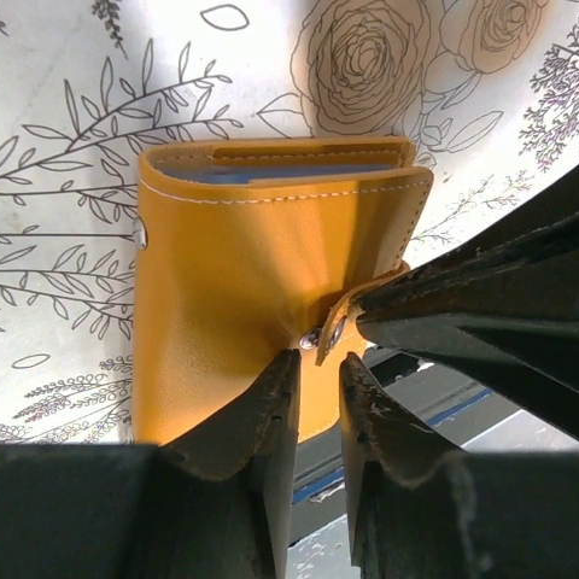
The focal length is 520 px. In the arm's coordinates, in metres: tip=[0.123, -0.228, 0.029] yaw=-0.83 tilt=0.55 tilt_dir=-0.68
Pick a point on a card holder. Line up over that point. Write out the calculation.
Card holder: pixel (278, 223)
Spot straight below the gripper: (314, 357)
Error right in the image ≈ -0.008 m
Error up in the image ≈ 0.049 m
Image right, in the arm's axes = (cos(yaw), sin(yaw)) = (cos(-0.83), sin(-0.83)) = (0.675, -0.738)
Image up, in the arm's axes = (-sin(yaw), cos(yaw)) = (0.738, 0.675)
Move = error right * image right + error up * image up = -0.008 * (0.675, -0.738) + 0.049 * (0.738, 0.675) = (0.031, 0.039) m
New position = tip + move = (0.123, -0.228) + (0.031, 0.039) = (0.154, -0.189) m
Length of the move = sqrt(0.031^2 + 0.039^2) = 0.050 m
Already lined up (within 0.02 m)? 0.050 >= 0.02, so no
